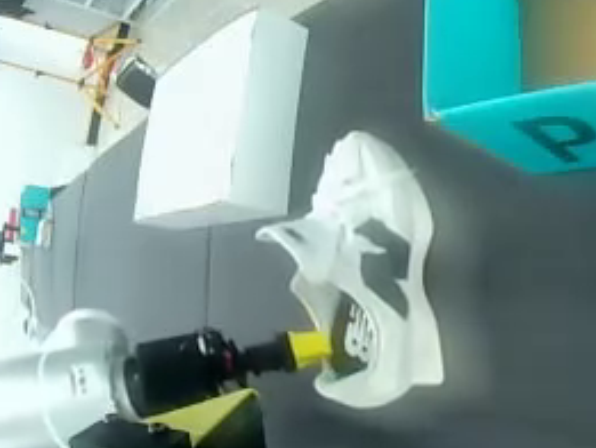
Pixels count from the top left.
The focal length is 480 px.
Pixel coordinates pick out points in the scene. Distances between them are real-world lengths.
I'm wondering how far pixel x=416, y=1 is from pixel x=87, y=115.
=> ~4902 mm
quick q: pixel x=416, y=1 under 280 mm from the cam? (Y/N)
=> N.
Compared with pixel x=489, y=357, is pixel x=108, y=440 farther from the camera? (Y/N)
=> N.
